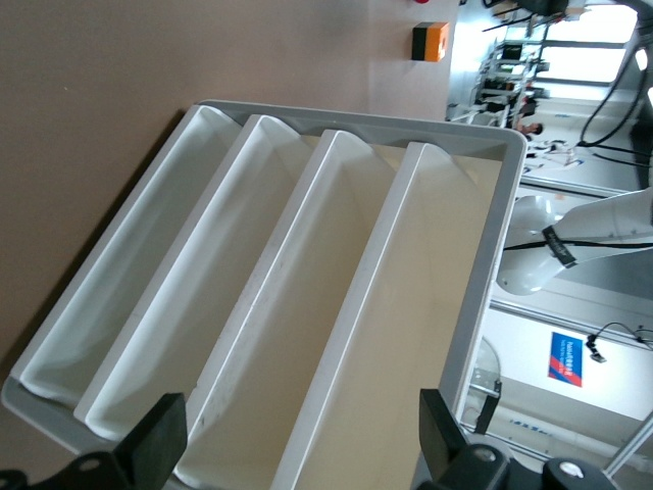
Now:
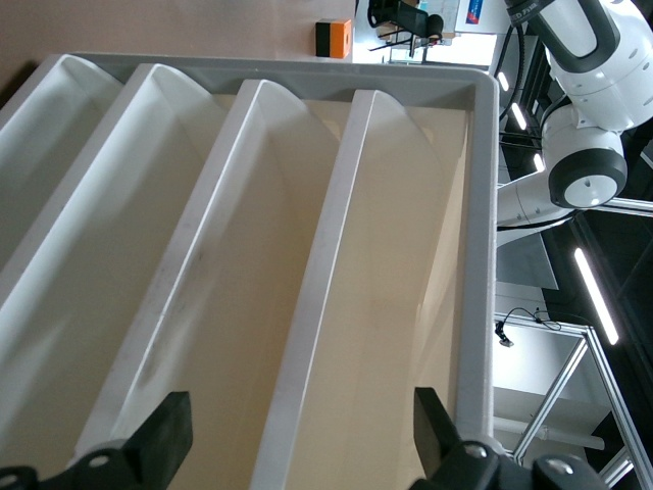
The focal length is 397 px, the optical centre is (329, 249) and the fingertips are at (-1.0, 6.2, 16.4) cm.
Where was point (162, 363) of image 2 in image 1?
[251, 337]
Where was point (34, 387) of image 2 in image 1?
[171, 341]
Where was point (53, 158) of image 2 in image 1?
[190, 179]
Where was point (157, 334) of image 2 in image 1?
[249, 317]
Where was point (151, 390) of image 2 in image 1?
[242, 354]
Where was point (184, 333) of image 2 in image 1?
[266, 318]
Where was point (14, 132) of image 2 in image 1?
[169, 162]
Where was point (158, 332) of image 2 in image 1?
[249, 316]
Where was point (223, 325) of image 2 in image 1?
[294, 314]
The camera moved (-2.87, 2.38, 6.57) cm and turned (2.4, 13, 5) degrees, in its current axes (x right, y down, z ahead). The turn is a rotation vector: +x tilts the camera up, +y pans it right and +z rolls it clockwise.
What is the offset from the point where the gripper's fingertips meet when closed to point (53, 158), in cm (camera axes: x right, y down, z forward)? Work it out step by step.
Same point in image 1: (190, 179)
Lens distortion: small
Corrected for the turn = (190, 179) rotated by (-2.4, -13, -5) degrees = (74, 207)
Disparity in y = 207 - 158 = 49 px
Pixels from centre = 207 - 249 = -42 px
Depth = (focal length × move down - pixels from centre × move ahead) / disparity = (397 × 2.38 - (-42) × 6.57) / 49 = (944.86 - (-275.94)) / 49 = 1220.8 / 49 = 24.9 cm
Right of the camera ≈ -17.6 cm
Down from the camera ≈ -5.8 cm
From the fingertips = (right, down, depth) - fingertips = (-17.6, -5.8, 24.9) - (-1.0, 6.2, 16.4) = (-16.6, -12.0, 8.5) cm
Between the fingers? no
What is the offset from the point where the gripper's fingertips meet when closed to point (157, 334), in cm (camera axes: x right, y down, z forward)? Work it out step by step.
Same point in image 1: (249, 317)
Lens distortion: small, but there's too little parallax to triangulate reliably
Depth ≈ 16.3 cm
Right of the camera = (x - centre x) × depth / focal length = (157 - 329) × 16.3 / 397 = -7.1 cm
Down from the camera = (y - centre y) × depth / focal length = (334 - 249) × 16.3 / 397 = 3.5 cm
From the fingertips = (right, down, depth) - fingertips = (-7.1, 3.5, 16.3) - (-1.0, 6.2, 16.4) = (-6.1, -2.7, -0.1) cm
Between the fingers? no
